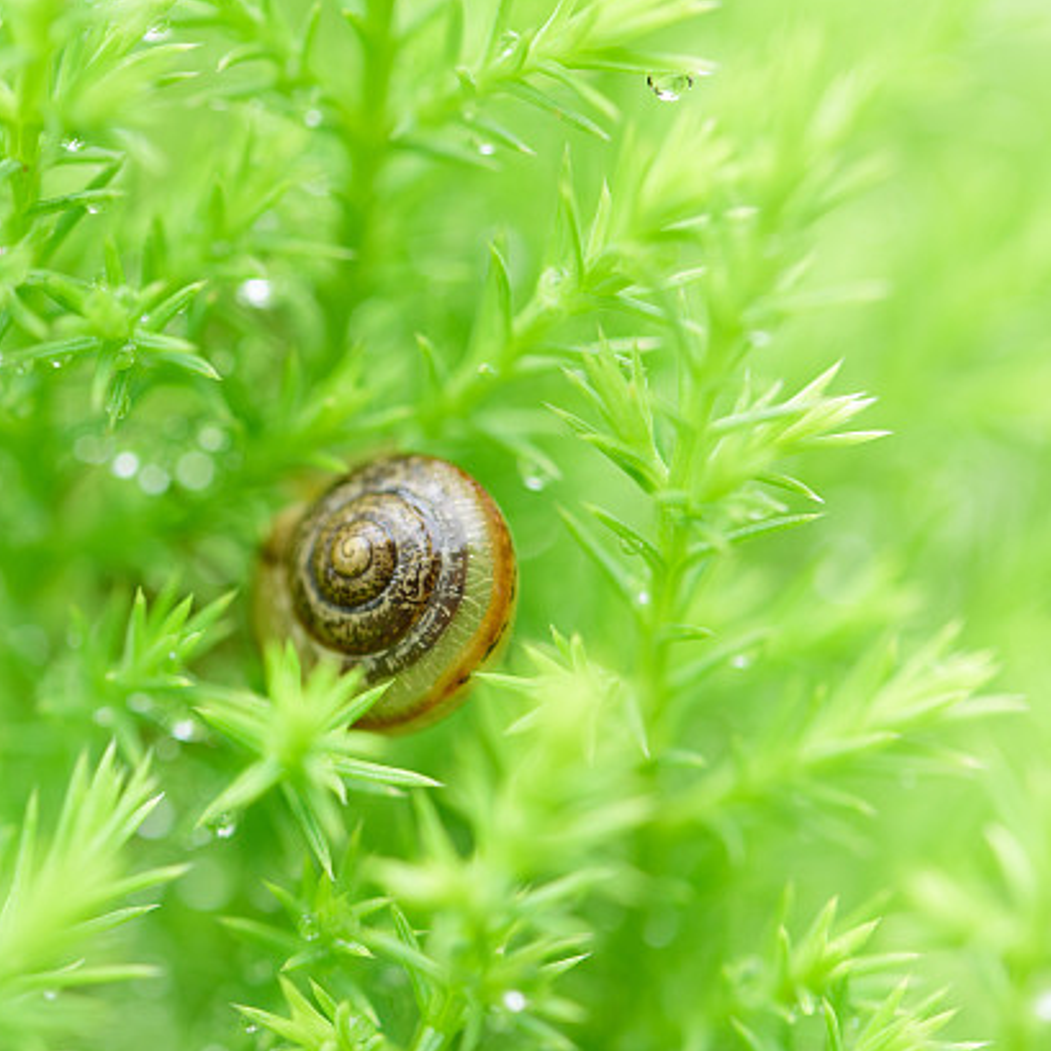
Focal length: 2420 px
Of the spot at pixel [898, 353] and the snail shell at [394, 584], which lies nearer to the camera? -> Of the snail shell at [394, 584] and the spot at pixel [898, 353], the one nearer the lens is the snail shell at [394, 584].
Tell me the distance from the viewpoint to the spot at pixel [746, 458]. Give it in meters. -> Relative to the camera, the spot at pixel [746, 458] sits at a depth of 0.11 meters.
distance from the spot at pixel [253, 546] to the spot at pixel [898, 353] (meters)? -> A straight line from the spot at pixel [253, 546] to the spot at pixel [898, 353] would be 0.04 meters long.
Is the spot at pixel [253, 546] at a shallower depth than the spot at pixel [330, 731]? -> no
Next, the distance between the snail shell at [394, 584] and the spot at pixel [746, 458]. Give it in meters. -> Measured in 3D, the distance from the snail shell at [394, 584] to the spot at pixel [746, 458] is 0.02 meters.
